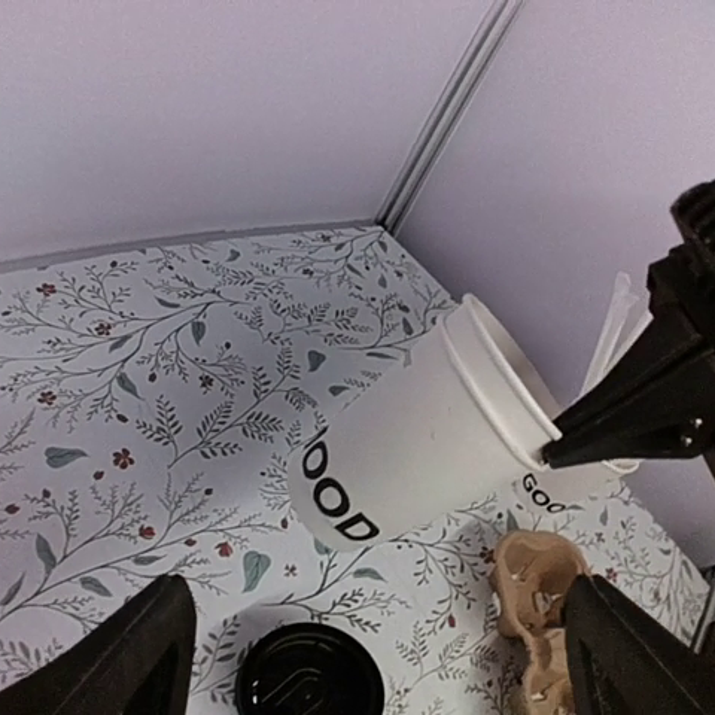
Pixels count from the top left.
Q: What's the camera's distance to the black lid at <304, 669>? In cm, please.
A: 27.4cm.
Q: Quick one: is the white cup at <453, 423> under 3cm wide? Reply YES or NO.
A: NO.
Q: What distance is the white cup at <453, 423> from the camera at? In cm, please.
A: 19.8cm.
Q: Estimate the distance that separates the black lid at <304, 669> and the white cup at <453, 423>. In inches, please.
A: 8.0in.
